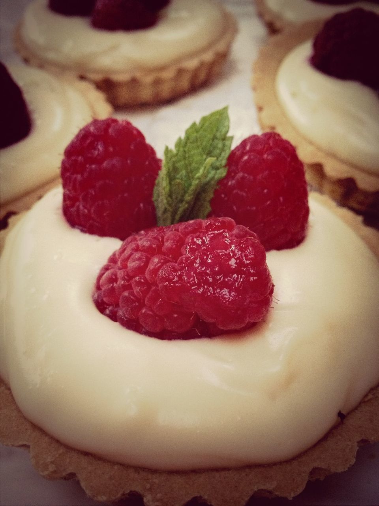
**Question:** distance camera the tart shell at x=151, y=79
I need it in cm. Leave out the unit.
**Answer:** 23.0

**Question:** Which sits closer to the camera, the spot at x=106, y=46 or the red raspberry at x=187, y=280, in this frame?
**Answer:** red raspberry at x=187, y=280

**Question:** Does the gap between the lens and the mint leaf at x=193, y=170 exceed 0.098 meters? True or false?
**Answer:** true

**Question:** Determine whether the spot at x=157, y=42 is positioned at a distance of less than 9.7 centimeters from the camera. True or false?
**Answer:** false

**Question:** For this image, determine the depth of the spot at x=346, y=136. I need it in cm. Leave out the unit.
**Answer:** 19.4

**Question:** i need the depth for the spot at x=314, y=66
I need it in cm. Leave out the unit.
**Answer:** 21.3

